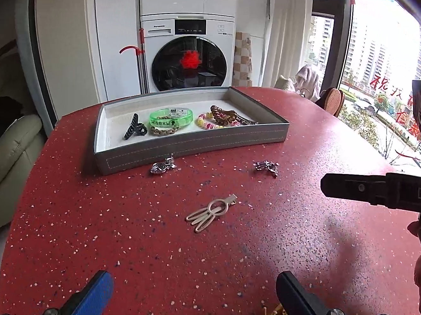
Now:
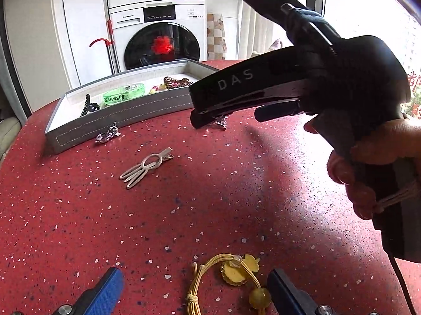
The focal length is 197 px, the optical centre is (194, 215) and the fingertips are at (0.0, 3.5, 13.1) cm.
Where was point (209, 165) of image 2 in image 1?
[268, 215]
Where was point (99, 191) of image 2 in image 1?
[165, 230]
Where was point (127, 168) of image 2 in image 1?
[192, 209]
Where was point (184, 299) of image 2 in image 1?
out of view
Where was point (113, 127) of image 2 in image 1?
[170, 158]
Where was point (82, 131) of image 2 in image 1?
[136, 157]
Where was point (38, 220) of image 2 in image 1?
[92, 250]
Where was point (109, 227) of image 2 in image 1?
[183, 271]
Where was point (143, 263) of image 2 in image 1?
[219, 306]
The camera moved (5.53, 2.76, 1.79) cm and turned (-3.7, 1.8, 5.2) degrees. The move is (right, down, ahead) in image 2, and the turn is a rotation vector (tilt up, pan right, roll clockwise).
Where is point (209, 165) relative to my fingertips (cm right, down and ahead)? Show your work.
Same point in image 1: (268, 215)
Lens distortion: too large to triangulate
Depth ≈ 17.9 cm
Right of the camera ≈ 1.4 cm
Down from the camera ≈ -4.7 cm
From the fingertips = (right, down, depth) - fingertips = (1.4, -4.7, 17.9) - (0.0, 3.5, 13.1) = (1.4, -8.2, 4.8) cm
Between the fingers? no
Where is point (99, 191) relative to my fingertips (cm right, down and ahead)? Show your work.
Same point in image 1: (165, 230)
Lens distortion: too large to triangulate
Depth ≈ 16.6 cm
Right of the camera ≈ -8.8 cm
Down from the camera ≈ -2.3 cm
From the fingertips = (right, down, depth) - fingertips = (-8.8, -2.3, 16.6) - (0.0, 3.5, 13.1) = (-8.8, -5.8, 3.5) cm
Between the fingers? no
